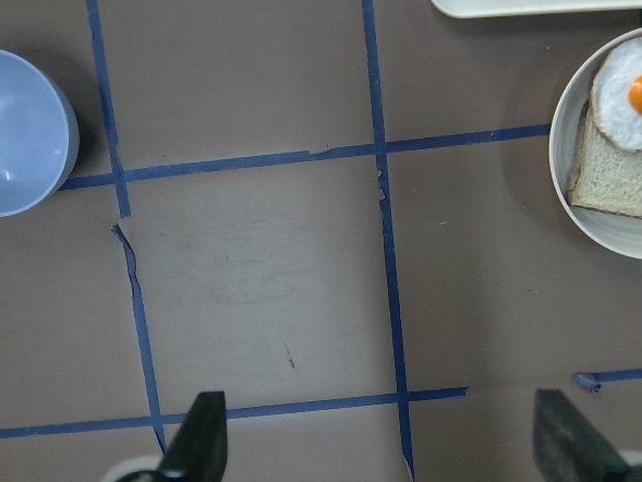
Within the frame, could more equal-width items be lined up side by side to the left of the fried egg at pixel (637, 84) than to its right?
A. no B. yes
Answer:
B.
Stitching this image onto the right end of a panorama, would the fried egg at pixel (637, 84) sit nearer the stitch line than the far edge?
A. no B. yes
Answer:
A.
